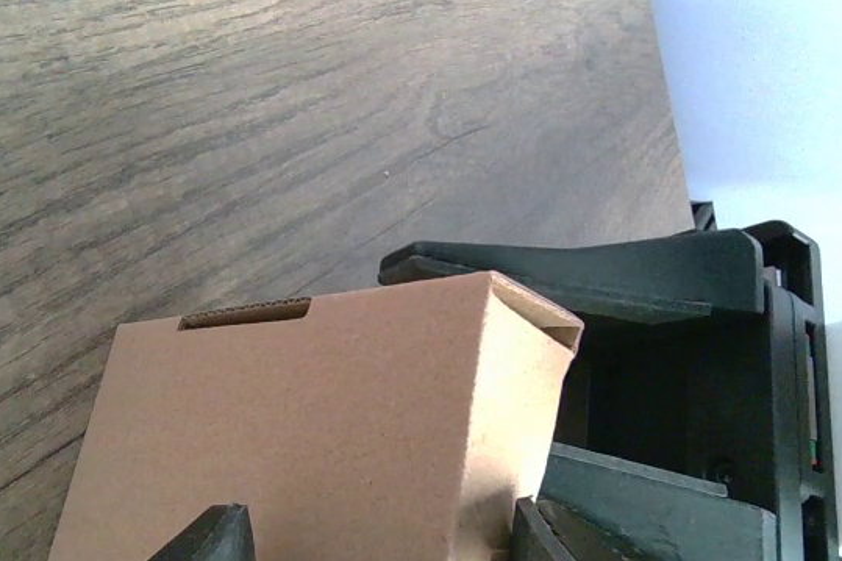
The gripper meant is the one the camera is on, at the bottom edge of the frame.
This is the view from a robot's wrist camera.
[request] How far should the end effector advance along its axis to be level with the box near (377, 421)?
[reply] 0.9 centimeters
